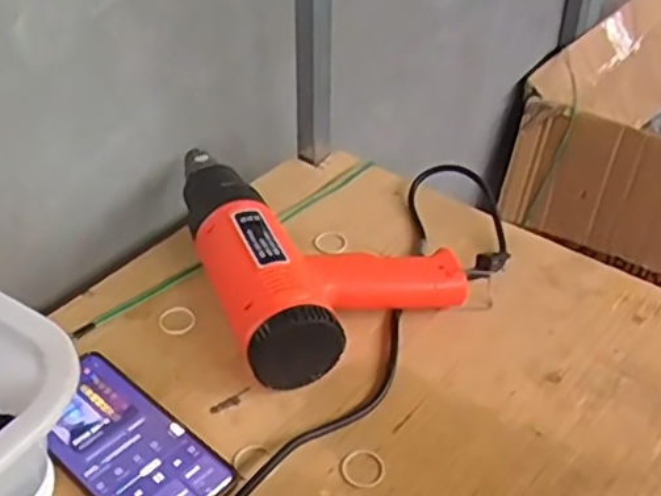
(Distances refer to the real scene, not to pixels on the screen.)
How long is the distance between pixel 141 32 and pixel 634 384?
500 millimetres

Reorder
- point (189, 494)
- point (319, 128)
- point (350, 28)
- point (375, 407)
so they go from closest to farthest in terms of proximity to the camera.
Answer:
point (189, 494), point (375, 407), point (319, 128), point (350, 28)

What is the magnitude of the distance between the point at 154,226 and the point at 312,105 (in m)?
0.199

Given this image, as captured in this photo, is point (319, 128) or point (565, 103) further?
point (565, 103)

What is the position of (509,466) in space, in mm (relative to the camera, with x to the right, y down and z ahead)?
(120, 147, 521)

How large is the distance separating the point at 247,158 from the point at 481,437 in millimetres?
440

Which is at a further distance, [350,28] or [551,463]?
[350,28]

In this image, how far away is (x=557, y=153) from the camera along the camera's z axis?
1409mm

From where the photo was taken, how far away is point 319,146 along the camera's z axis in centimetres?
81.6

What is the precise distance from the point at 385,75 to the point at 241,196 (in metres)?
0.505

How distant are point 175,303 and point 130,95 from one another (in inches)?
7.86

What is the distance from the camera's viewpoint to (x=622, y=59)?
5.577ft

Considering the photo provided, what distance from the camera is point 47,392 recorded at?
0.366 metres

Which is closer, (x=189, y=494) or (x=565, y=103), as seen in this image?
(x=189, y=494)

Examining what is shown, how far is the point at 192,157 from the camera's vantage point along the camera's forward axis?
733mm

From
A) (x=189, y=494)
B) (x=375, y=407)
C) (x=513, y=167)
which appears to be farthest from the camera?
(x=513, y=167)

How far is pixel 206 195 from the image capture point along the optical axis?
659mm

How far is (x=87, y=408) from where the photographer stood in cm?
53.8

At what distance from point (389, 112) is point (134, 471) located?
734 mm

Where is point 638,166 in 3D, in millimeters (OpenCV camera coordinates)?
(526, -139, 1348)

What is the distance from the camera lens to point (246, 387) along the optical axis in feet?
1.867

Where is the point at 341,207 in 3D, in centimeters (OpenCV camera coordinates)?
(0.9, -3.7, 70.6)

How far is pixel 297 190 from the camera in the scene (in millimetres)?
816
